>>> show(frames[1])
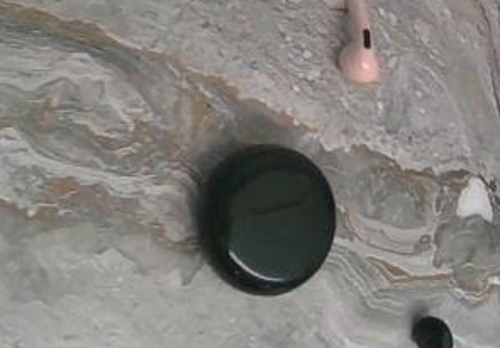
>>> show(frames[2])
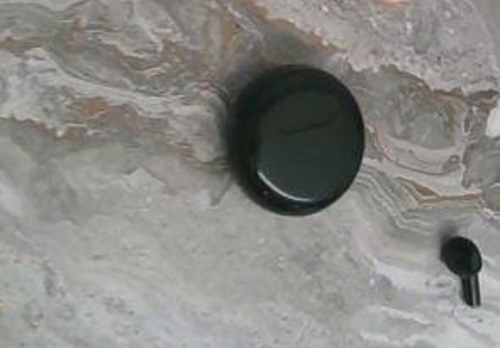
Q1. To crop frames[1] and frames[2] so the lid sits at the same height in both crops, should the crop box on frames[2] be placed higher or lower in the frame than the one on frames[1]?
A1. Higher

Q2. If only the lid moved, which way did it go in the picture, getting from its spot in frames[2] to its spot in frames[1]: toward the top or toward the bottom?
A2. Toward the bottom

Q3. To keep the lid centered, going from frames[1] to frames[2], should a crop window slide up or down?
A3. Up

